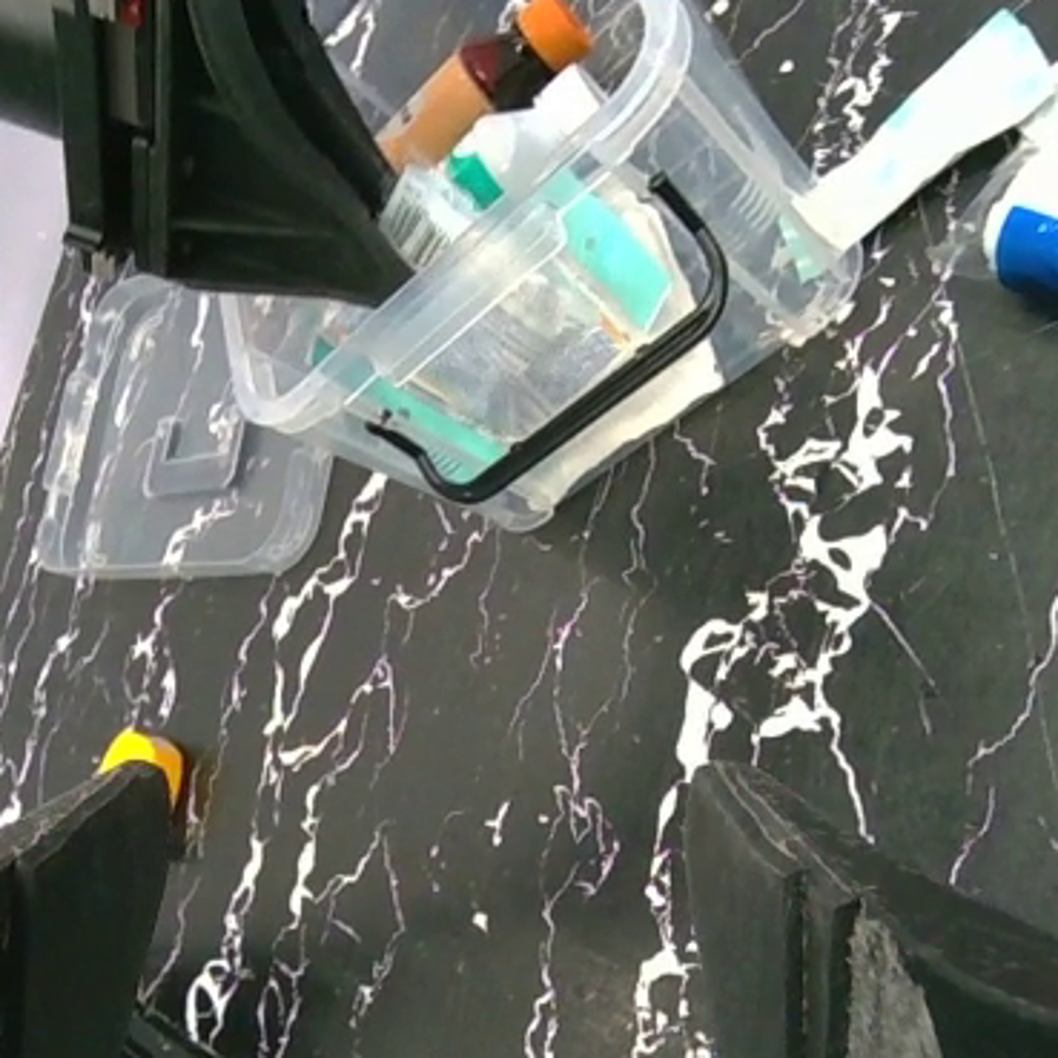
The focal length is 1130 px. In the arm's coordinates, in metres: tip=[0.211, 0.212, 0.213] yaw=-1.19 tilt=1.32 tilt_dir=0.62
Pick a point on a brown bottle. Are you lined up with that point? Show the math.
Brown bottle: at (494, 73)
Where the gripper would land, going straight down: (962, 911)
Offset right in the image ≈ -0.112 m
Offset up in the image ≈ 0.321 m
Image right, in the arm's axes = (cos(yaw), sin(yaw)) = (cos(-1.19), sin(-1.19)) = (0.372, -0.928)
Image up, in the arm's axes = (-sin(yaw), cos(yaw)) = (0.928, 0.372)
Move = offset right × image right + offset up × image up = -0.112 × (0.372, -0.928) + 0.321 × (0.928, 0.372) = (0.256, 0.223) m
New position = tip + move = (0.211, 0.212) + (0.256, 0.223) = (0.467, 0.435) m
Length of the move = √(0.256² + 0.223²) = 0.340 m
Lined up (within 0.02 m)? 0.340 ≥ 0.02, so no
